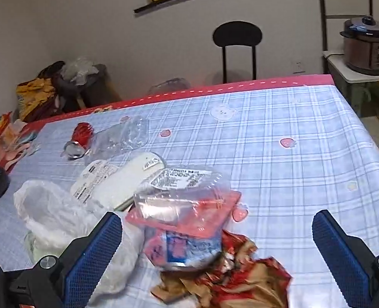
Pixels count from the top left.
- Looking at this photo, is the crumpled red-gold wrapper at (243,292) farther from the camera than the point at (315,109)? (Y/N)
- N
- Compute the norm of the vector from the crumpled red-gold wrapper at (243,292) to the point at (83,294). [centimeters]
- 19.5 cm
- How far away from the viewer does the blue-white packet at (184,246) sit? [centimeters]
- 25.2 cm
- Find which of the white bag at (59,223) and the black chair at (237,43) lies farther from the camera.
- the black chair
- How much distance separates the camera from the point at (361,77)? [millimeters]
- 898 mm
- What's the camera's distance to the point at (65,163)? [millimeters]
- 614 mm
